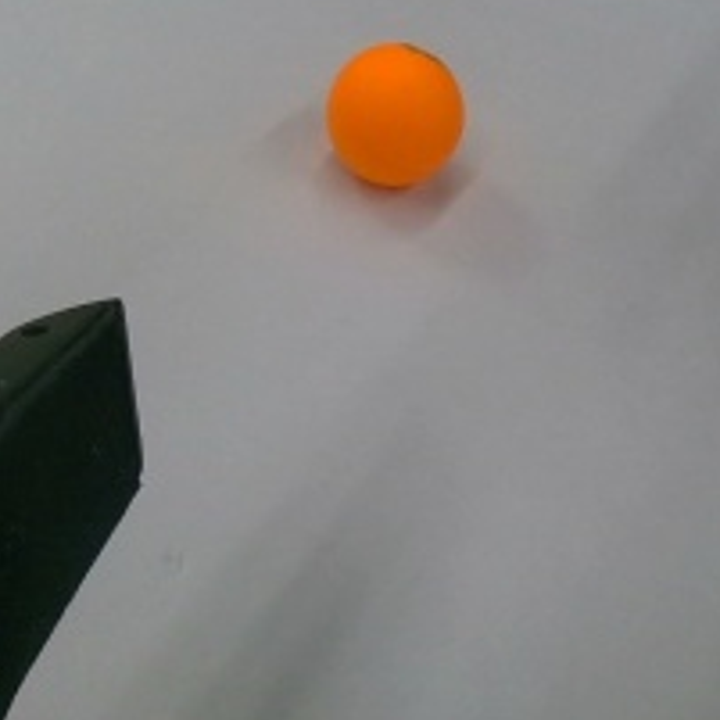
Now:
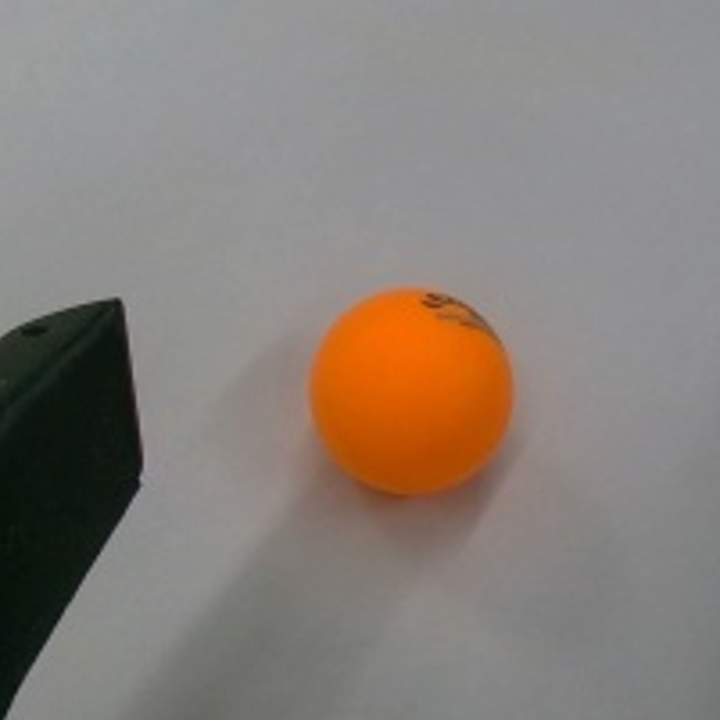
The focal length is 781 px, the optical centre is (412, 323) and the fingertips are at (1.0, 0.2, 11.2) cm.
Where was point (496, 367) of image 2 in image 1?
[450, 87]
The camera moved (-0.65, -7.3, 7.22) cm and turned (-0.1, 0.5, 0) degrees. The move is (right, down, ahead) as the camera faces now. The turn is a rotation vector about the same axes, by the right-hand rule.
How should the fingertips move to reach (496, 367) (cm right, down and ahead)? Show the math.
Match in image 1: (450, 87)
Lens distortion: small
Corrected for the turn = (450, 87) rotated by (0.1, -0.5, 0) degrees = (443, 86)
Disparity in y = 86 − 367 = -281 px
Pixels from centre = 86 − 323 = -237 px
Depth = (focal length × move down − pixels from centre × move ahead) ÷ disparity = (781 × (-7.3) − (-237) × 7.22) ÷ (-281) = (-5701.3 − (-1711.14)) ÷ (-281) = -3990.16 ÷ (-281) = 14.2 cm
Right of the camera = (x − centre x) × depth ÷ focal length = (496 − 412) × 14.2 ÷ 781 = 1.5 cm
Down from the camera = (y − centre y) × depth ÷ focal length = (367 − 323) × 14.2 ÷ 781 = 0.8 cm
From the fingertips = (right, down, depth) − fingertips = (1.5, 0.8, 14.2) − (1.0, 0.2, 11.2) = (0.5, 0.6, 3.0) cm
Between the fingers? no
